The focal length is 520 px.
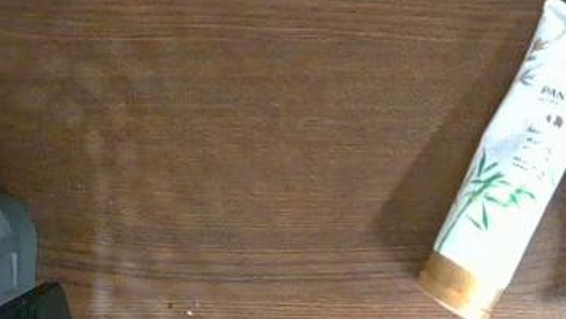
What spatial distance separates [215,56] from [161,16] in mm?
47

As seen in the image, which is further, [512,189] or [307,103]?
[307,103]

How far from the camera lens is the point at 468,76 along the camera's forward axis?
0.343 meters

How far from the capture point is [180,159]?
36.3cm

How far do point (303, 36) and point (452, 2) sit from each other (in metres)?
0.105

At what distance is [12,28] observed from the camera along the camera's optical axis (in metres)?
0.370

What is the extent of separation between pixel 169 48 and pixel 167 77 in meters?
0.020

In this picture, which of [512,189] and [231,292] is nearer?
[512,189]

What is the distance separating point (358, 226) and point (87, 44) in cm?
22.3

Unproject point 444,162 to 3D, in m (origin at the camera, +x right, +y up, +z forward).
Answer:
(0.110, -0.002, 0.346)

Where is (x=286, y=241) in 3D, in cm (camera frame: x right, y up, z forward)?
(0.3, -5.5, 35.8)

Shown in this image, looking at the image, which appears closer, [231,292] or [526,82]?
[526,82]

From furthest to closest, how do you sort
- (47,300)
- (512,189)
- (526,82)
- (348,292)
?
(348,292) → (526,82) → (512,189) → (47,300)

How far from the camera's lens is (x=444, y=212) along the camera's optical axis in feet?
1.140

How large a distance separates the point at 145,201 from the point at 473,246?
0.217 meters

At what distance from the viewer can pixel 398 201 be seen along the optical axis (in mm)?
350

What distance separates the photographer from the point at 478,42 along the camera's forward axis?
34.2cm

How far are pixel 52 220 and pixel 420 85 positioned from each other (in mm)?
267

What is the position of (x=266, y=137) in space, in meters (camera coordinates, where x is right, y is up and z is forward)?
(-0.010, 0.016, 0.357)

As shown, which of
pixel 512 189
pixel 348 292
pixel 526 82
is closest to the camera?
pixel 512 189

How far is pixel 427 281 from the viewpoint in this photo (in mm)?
323

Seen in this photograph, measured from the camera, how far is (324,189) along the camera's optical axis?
354mm

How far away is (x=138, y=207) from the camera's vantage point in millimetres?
366
